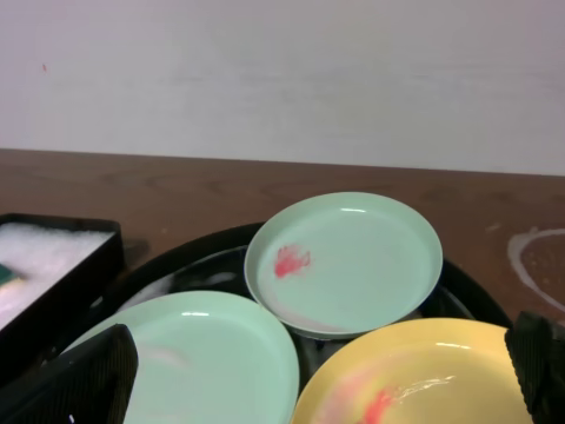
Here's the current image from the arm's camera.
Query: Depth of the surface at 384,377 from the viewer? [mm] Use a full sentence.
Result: The range from the camera to the surface at 384,377 is 262 mm.
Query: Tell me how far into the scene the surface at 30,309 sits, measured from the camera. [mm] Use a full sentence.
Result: The estimated depth of the surface at 30,309 from the camera is 323 mm.
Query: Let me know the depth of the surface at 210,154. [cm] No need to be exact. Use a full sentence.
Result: The z-distance from the camera to the surface at 210,154 is 70 cm.
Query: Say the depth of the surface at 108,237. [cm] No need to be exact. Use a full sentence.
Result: The surface at 108,237 appears at a camera distance of 42 cm.
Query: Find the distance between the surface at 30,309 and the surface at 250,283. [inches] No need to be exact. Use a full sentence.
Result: A straight line from the surface at 30,309 to the surface at 250,283 would be 7 in long.
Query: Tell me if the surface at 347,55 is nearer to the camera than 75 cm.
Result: Yes.
